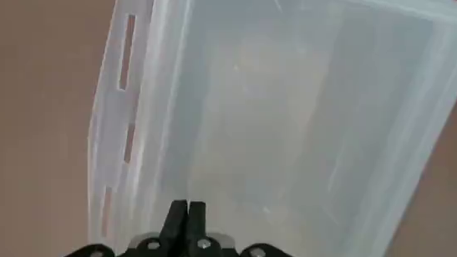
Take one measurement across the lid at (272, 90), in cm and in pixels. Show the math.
Real size ≈ 27.6 cm
Edge pixels: (104, 61), (446, 120)
Size in pixels = sqrt((446 - 104)^2 + (120 - 61)^2) = 347 px
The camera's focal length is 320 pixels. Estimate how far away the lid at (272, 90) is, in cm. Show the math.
Depth = focal length * real size / size in pixels = 320 * 27.6 / 347 = 25.5 cm
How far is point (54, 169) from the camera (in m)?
0.30
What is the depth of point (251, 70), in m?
0.27
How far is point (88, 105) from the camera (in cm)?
28.1
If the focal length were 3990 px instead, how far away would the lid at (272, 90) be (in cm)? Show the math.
Depth = focal length * real size / size in pixels = 3990 * 27.6 / 347 = 317.4 cm
